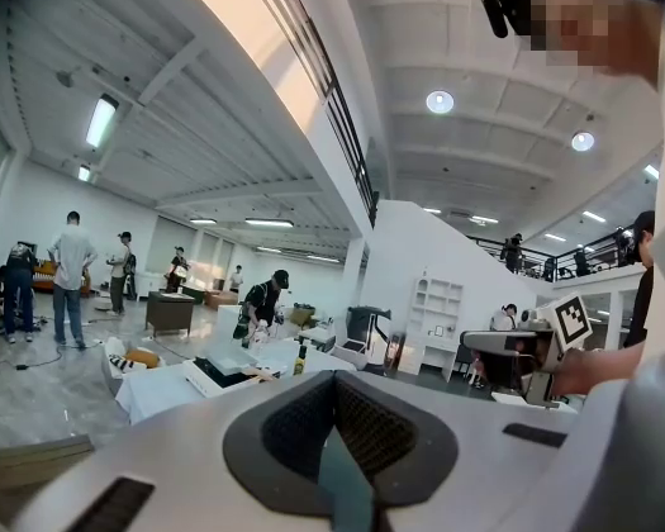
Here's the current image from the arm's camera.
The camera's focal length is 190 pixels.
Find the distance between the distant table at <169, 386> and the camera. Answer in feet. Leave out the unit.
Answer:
1.7
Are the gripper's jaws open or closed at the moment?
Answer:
They look closed at the tips.
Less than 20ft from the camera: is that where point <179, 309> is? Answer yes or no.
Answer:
Yes
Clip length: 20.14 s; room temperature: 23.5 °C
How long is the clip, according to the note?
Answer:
The clip is 20.14 s long.
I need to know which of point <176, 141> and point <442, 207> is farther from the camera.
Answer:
point <442, 207>
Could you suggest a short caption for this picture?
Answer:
People at work in a bright, spacious hall
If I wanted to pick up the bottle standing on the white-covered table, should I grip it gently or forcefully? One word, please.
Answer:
Gently
